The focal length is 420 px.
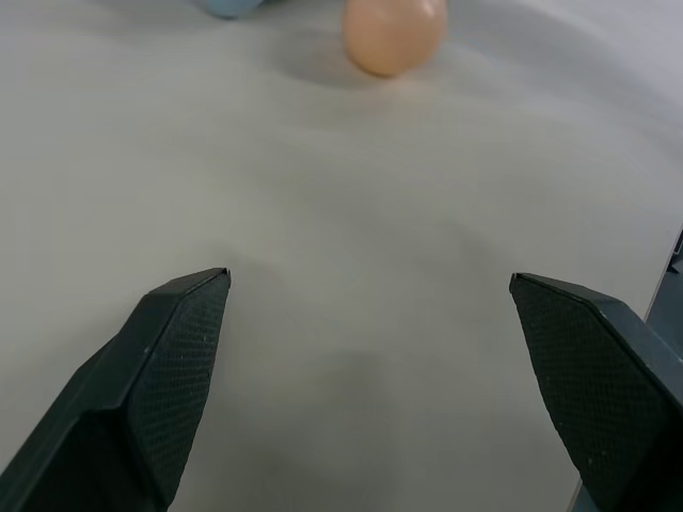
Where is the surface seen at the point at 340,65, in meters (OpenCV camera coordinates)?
(0.000, -0.082, 0.179)

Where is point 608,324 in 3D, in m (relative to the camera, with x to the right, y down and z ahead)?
(0.044, 0.011, 0.067)

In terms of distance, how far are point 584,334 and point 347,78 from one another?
0.462 ft

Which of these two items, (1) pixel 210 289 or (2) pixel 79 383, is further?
(1) pixel 210 289

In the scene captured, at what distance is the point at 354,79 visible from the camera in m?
0.174

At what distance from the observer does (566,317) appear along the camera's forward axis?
78mm

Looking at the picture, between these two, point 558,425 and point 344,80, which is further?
point 344,80

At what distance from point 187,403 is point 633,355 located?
0.072 meters

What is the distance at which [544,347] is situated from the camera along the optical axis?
84 millimetres

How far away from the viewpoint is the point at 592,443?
0.068m

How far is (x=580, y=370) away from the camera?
73mm

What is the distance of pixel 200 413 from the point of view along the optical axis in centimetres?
7.8

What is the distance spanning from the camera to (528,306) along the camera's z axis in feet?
0.306

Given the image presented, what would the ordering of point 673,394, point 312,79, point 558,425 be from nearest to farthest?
1. point 673,394
2. point 558,425
3. point 312,79

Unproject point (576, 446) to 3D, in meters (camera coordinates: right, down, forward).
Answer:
(0.041, 0.033, 0.071)

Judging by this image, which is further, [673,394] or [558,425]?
[558,425]

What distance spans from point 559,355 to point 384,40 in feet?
0.483

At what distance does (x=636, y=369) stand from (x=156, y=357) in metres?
0.071

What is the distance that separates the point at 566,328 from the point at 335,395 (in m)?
0.047

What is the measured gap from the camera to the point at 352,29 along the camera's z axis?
0.180m

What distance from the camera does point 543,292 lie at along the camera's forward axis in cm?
8.8

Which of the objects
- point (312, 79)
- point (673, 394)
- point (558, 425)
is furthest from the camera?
point (312, 79)
